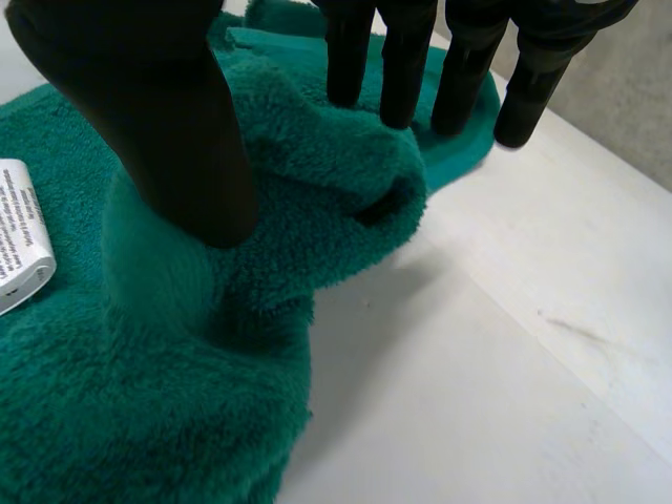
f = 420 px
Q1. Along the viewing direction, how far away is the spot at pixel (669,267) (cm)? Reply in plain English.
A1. It's 36.9 centimetres away.

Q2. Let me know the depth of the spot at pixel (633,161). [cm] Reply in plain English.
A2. The spot at pixel (633,161) sits about 61.2 centimetres away.

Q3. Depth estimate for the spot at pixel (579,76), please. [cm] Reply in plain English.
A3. The depth is 62.8 centimetres.

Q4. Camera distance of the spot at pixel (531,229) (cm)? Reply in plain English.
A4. About 31.5 centimetres from the camera.

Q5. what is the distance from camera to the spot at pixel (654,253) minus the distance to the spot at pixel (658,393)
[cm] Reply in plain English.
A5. Estimated 14.9 centimetres.

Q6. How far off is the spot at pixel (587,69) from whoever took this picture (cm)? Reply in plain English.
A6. Depth: 61.9 centimetres.

